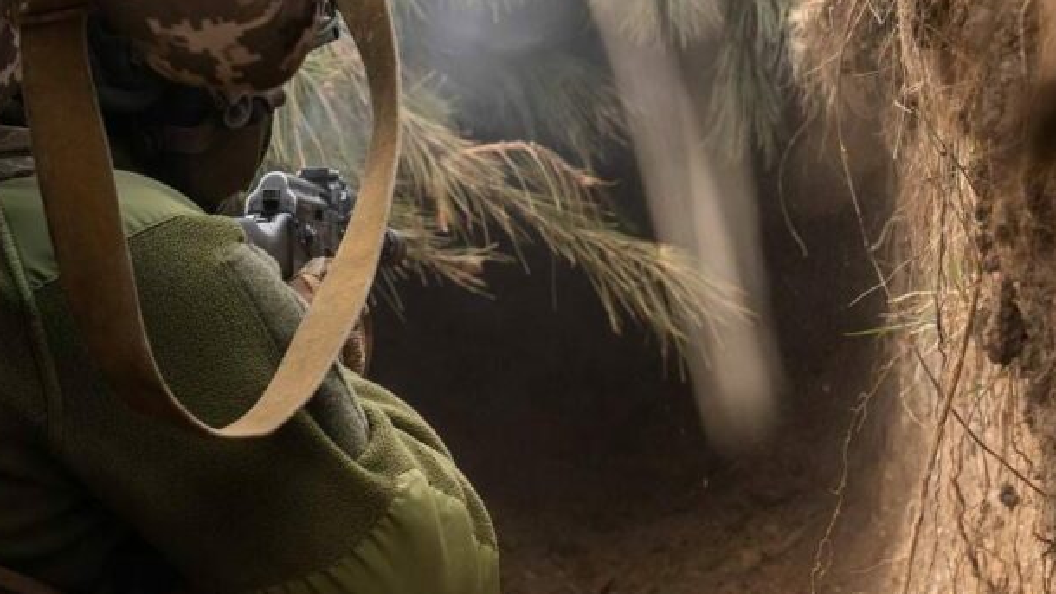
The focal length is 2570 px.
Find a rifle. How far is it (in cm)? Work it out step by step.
Pixel: (305, 219)
Opposite edges: (244, 206), (404, 239)
Span in the image = sqrt((404 - 244)^2 + (239 - 206)^2) = 163 px
Real span ≈ 10.8 cm
Depth = focal length * real span / span in the image = 2570 * 10.8 / 163 = 170.3 cm
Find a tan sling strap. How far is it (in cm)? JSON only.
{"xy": [99, 206], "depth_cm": 135.5}
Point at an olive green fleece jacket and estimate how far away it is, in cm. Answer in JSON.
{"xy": [123, 473], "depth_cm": 142.8}
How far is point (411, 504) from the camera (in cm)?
147.7
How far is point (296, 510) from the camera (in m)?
1.455
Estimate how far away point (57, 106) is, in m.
1.357
